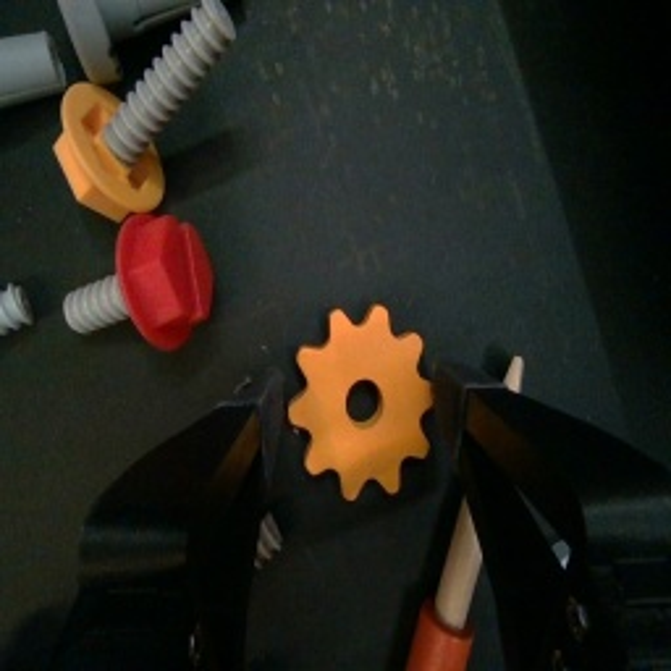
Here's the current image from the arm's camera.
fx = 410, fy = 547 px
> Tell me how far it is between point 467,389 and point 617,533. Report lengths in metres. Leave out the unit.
0.049
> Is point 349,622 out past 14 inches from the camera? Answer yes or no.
No.
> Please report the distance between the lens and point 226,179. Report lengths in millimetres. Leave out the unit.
142
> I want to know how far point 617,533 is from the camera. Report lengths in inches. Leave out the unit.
2.8
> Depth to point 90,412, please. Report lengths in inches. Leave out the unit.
5.5
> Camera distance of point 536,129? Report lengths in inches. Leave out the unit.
6.0
